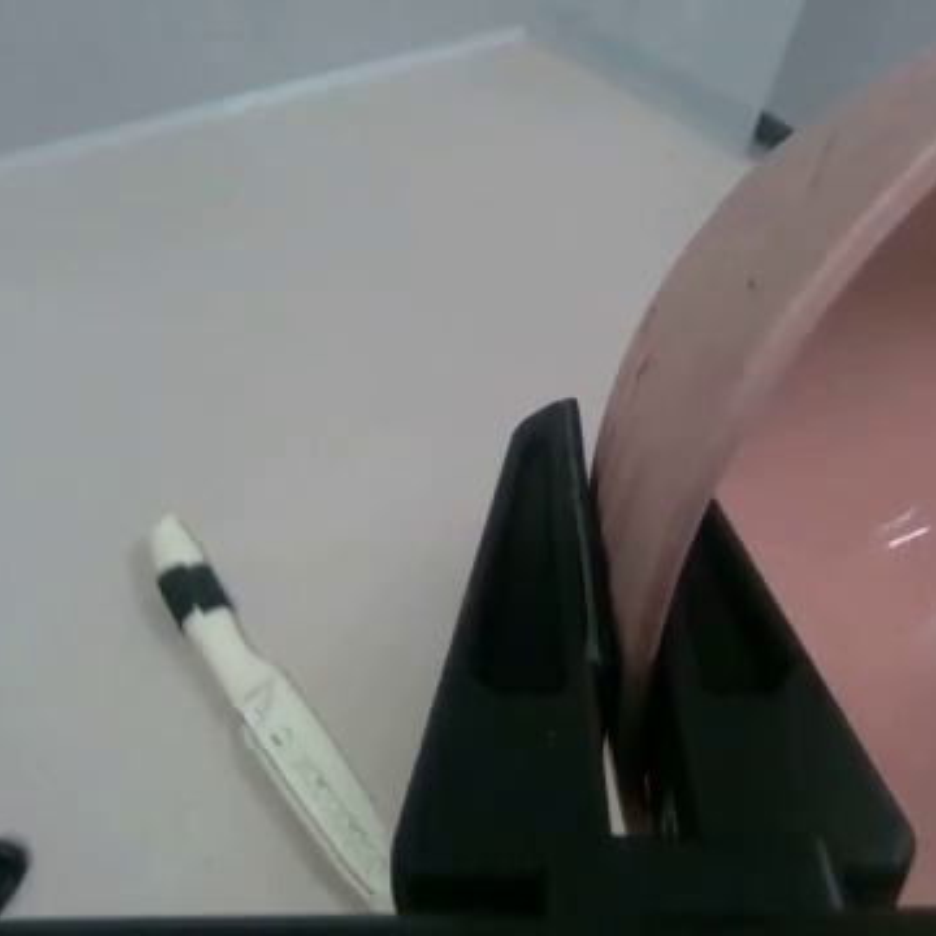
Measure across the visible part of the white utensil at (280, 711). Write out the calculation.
True size ~ 2.6 cm
Edges: (243, 736), (301, 697)
Size in the image = sqrt((301 - 243)**2 + (736 - 697)**2) = 70 px
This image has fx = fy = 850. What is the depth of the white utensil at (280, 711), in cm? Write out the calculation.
Depth = focal length * true size / size in the image = 850 * 2.6 / 70 = 31.6 cm
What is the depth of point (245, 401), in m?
0.46
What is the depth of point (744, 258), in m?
0.08
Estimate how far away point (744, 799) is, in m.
0.07
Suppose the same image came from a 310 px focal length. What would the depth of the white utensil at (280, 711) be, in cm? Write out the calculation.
Depth = focal length * true size / size in the image = 310 * 2.6 / 70 = 11.5 cm
